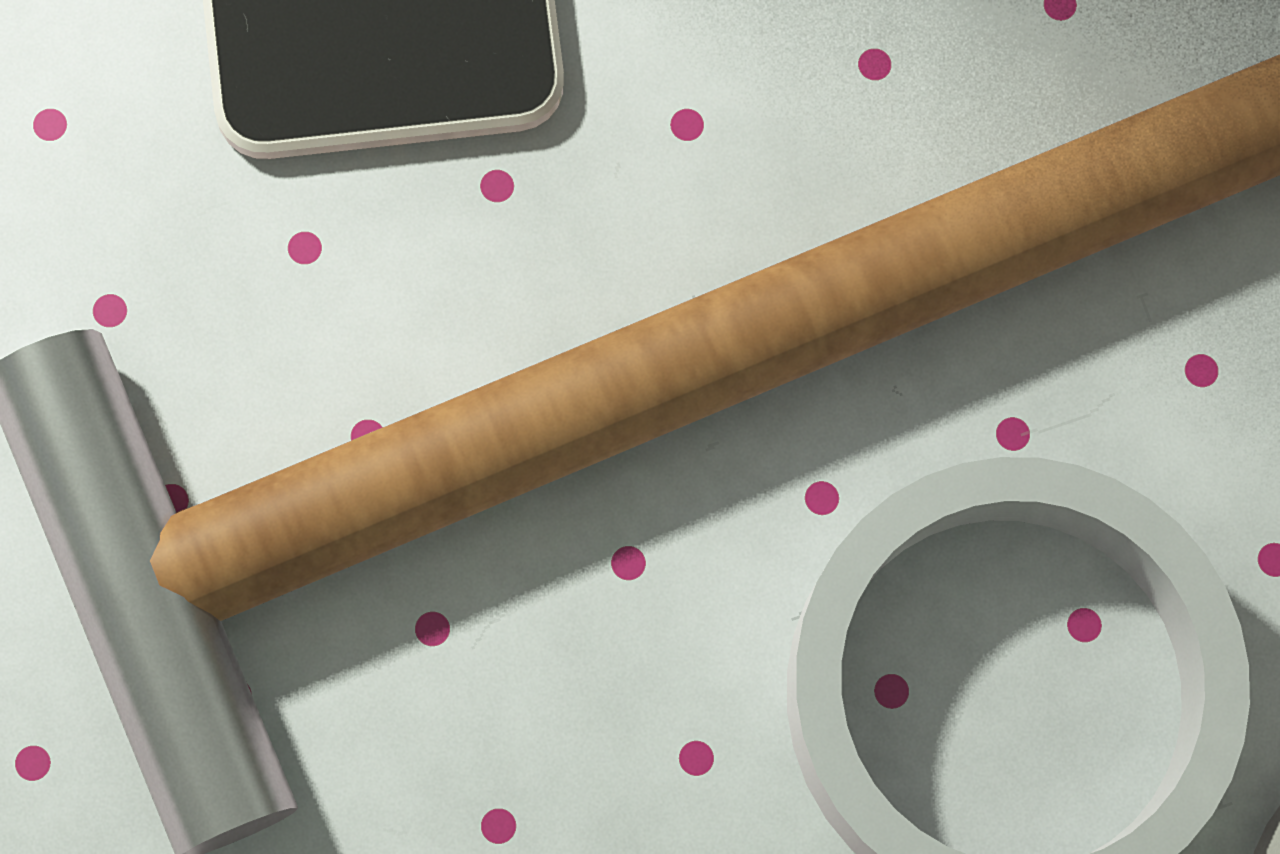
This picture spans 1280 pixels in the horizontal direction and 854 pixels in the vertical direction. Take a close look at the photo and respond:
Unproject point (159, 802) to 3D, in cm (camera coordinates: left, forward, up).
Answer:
(9.9, 65.7, -7.7)

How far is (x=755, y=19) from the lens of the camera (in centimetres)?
71.6

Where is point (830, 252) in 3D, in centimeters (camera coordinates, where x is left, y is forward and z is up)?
(-4.1, 68.2, 3.7)

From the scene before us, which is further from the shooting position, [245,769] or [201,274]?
[201,274]

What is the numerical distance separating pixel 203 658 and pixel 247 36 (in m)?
0.140

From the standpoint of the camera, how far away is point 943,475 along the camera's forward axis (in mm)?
672

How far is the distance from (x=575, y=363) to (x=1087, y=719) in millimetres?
134

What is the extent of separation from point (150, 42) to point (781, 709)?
0.203m

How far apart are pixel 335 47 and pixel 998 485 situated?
17.4 cm

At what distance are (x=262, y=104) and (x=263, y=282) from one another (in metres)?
0.039

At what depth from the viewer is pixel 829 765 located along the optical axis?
65.9 cm

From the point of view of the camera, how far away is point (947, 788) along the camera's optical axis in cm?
68.3

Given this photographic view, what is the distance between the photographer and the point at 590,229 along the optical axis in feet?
2.311

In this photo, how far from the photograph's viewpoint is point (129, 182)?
0.703 meters

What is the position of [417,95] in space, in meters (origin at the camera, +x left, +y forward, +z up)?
(0.049, 0.701, 0.073)

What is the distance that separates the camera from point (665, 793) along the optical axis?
68.0cm

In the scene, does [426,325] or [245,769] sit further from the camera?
[426,325]

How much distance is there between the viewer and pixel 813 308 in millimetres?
677

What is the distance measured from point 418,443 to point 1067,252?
0.145 m

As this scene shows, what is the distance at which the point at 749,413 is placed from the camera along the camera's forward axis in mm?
698
